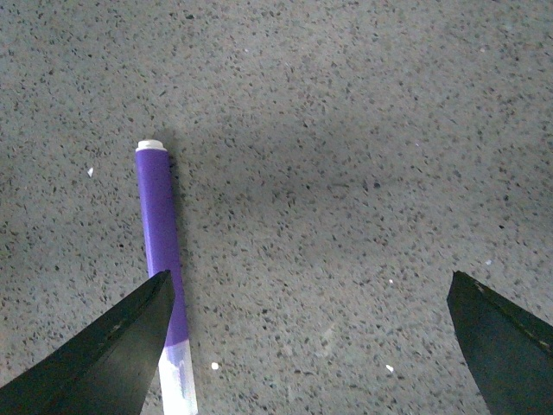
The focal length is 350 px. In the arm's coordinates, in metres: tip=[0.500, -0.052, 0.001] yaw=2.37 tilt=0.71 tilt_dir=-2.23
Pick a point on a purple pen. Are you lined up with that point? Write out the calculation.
Purple pen: pixel (162, 243)
Where the gripper would land if lowered straight down: (305, 282)
Offset right in the picture ≈ -0.066 m
Offset up in the picture ≈ 0.016 m
Picture right, in the arm's axes = (cos(yaw), sin(yaw)) = (cos(2.37), sin(2.37)) = (-0.717, 0.697)
Picture up, in the arm's axes = (-sin(yaw), cos(yaw)) = (-0.697, -0.717)
Move = offset right × picture right + offset up × picture up = -0.066 × (-0.717, 0.697) + 0.016 × (-0.697, -0.717) = (0.036, -0.057) m
New position = tip + move = (0.500, -0.052) + (0.036, -0.057) = (0.536, -0.109) m
Length of the move = √(0.036² + (-0.057)²) = 0.067 m
Lined up (within 0.02 m)? 0.067 ≥ 0.02, so no
